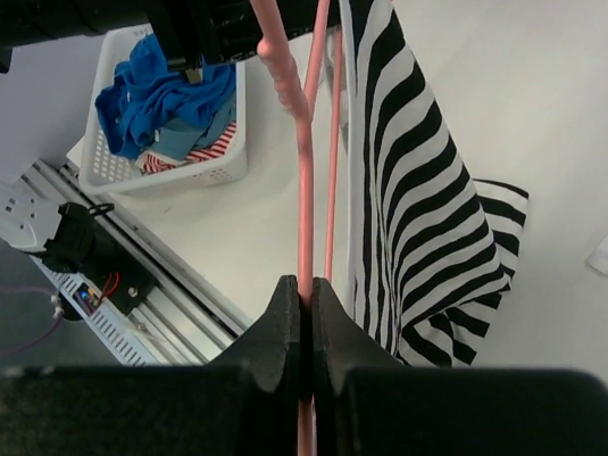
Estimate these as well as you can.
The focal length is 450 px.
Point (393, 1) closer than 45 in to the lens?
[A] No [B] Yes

B

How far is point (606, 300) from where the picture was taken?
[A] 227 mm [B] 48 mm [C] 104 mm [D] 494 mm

D

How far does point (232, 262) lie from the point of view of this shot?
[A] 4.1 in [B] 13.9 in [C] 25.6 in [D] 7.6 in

C

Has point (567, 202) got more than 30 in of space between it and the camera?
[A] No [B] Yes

A

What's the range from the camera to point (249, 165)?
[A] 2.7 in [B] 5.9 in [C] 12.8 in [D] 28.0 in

D

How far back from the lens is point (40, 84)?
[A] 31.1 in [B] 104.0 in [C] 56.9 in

A

